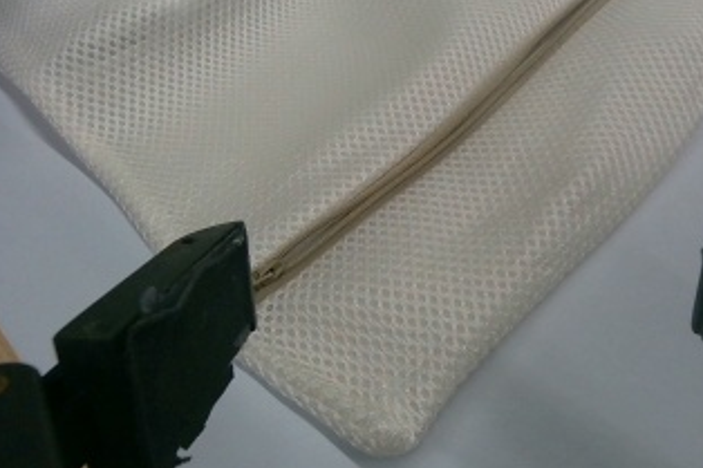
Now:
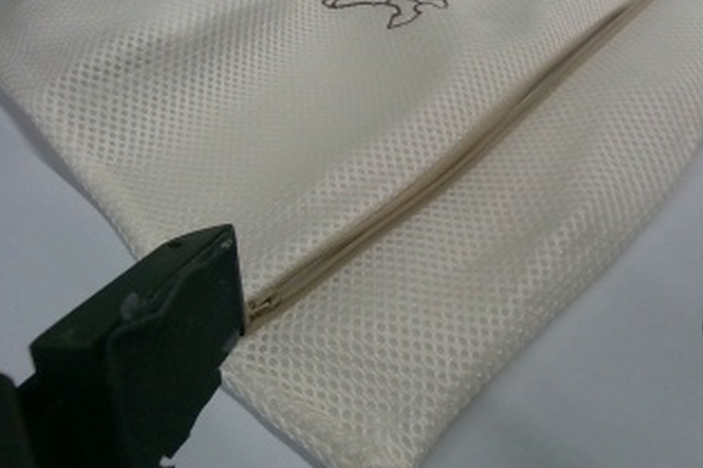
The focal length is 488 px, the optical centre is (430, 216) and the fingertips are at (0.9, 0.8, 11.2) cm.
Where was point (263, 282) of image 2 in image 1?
[266, 253]
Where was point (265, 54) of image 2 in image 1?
[262, 25]
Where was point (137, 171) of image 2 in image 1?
[138, 148]
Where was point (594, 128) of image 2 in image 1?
[602, 84]
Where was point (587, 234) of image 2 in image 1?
[596, 192]
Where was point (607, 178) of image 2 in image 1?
[616, 134]
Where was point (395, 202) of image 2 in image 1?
[397, 168]
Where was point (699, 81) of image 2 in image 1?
out of view
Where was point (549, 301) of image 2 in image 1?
[558, 262]
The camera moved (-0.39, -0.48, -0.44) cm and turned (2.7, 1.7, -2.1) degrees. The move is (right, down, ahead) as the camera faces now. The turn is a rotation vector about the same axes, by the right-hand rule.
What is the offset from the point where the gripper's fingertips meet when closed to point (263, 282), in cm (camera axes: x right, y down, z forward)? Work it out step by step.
Match in image 1: (266, 253)
Lens distortion: small
Corrected for the turn = (266, 253) rotated by (-2.7, -1.7, 2.1) degrees = (247, 270)
Disparity in x = 247 - 263 = -16 px
Pixels from centre = 247 - 430 = -183 px
Depth = (focal length · move right - pixels from centre · move ahead) / disparity = (488 · (-0.39) - (-183) · (-0.44)) / (-16) = (-190.32 - 80.52) / (-16) = -270.84 / (-16) = 16.9 cm
Right of the camera = (x - centre x) · depth / focal length = (263 - 430) · 16.9 / 488 = -5.8 cm
Down from the camera = (y - centre y) · depth / focal length = (282 - 216) · 16.9 / 488 = 2.3 cm
Offset = (right, down, depth) - fingertips = (-5.8, 2.3, 16.9) - (0.9, 0.8, 11.2) = (-6.7, 1.5, 5.7) cm
If I closed now, would that point be between the fingertips? no
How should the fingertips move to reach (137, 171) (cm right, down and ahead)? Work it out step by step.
Match in image 1: (138, 148)
Lens distortion: small
Corrected for the turn = (138, 148) rotated by (-2.7, -1.7, 2.1) degrees = (122, 159)
Disparity in x = 122 - 137 = -15 px
Pixels from centre = 122 - 430 = -308 px
Depth = (focal length · move right - pixels from centre · move ahead) / disparity = (488 · (-0.39) - (-308) · (-0.44)) / (-15) = (-190.32 - 135.52) / (-15) = -325.84 / (-15) = 21.7 cm
Right of the camera = (x - centre x) · depth / focal length = (137 - 430) · 21.7 / 488 = -13.0 cm
Down from the camera = (y - centre y) · depth / focal length = (171 - 216) · 21.7 / 488 = -2.0 cm
Offset = (right, down, depth) - fingertips = (-13.0, -2.0, 21.7) - (0.9, 0.8, 11.2) = (-13.9, -2.8, 10.5) cm
If I closed now, would that point be between the fingertips? no
